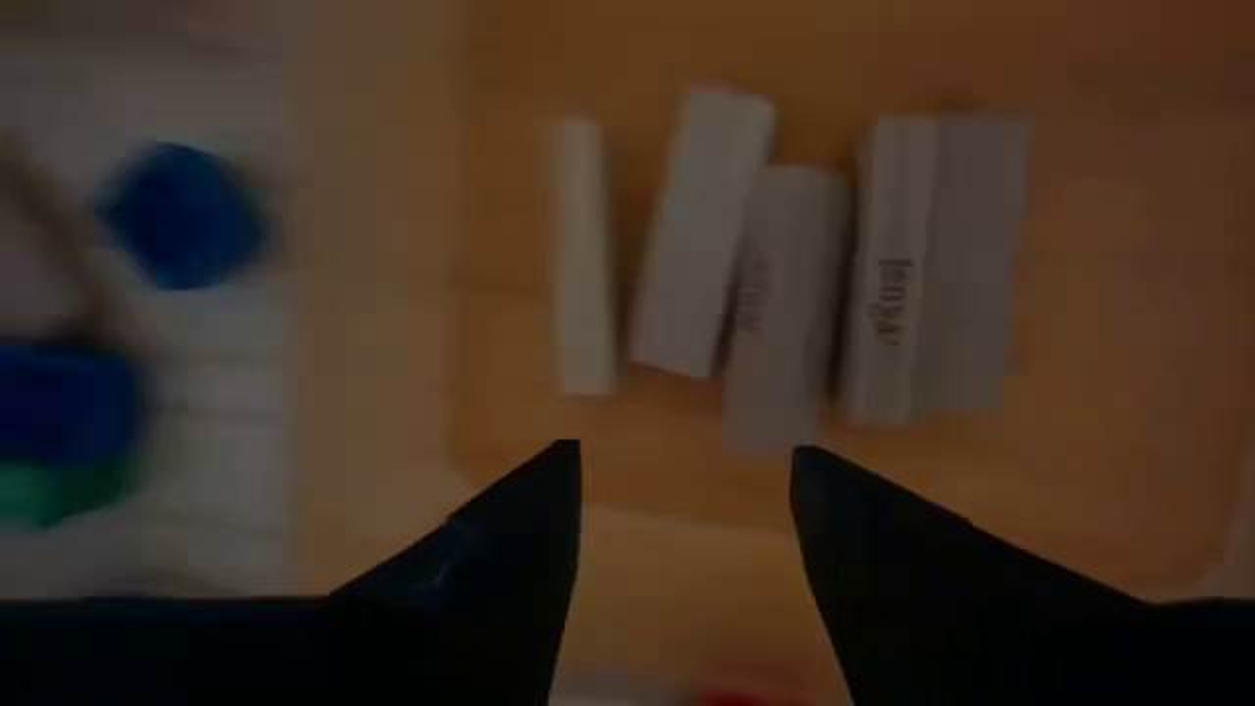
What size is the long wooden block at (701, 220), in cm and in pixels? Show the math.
Physical size ≈ 7.6 cm
Edge pixels: (663, 370), (734, 92)
Size in pixels = √((734 − 663)² + (370 − 92)²) = 287 px
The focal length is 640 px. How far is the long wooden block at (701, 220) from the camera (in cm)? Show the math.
Distance = focal length × physical size / size in pixels = 640 × 7.6 / 287 = 16.9 cm
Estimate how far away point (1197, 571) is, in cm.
18.0
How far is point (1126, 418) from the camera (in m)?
0.176
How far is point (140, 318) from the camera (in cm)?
22.0
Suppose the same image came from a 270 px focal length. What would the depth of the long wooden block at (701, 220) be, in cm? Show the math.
Distance = focal length × physical size / size in pixels = 270 × 7.6 / 287 = 7.1 cm
